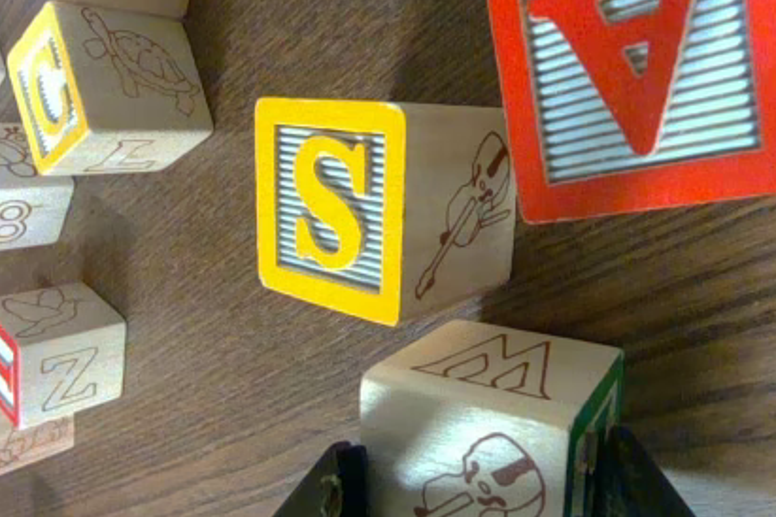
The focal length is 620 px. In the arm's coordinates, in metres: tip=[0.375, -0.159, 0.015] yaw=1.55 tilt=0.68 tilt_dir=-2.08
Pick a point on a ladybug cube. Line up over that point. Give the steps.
Ladybug cube: at (108, 87)
Spot straight below the gripper: (461, 474)
Error right in the picture ≈ -0.091 m
Error up in the picture ≈ 0.063 m
Picture right, in the arm's axes = (cos(yaw), sin(yaw)) = (cos(1.55), sin(1.55)) = (0.021, 1.000)
Picture up, in the arm's axes = (-sin(yaw), cos(yaw)) = (-1.000, 0.021)
Move = error right × picture right + error up × picture up = -0.091 × (0.021, 1.000) + 0.063 × (-1.000, 0.021) = (-0.065, -0.090) m
New position = tip + move = (0.375, -0.159) + (-0.065, -0.090) = (0.310, -0.249) m
Distance to move = √((-0.065)² + (-0.090)²) = 0.111 m
Lined up already (within 0.02 m)? 0.111 ≥ 0.02, so no
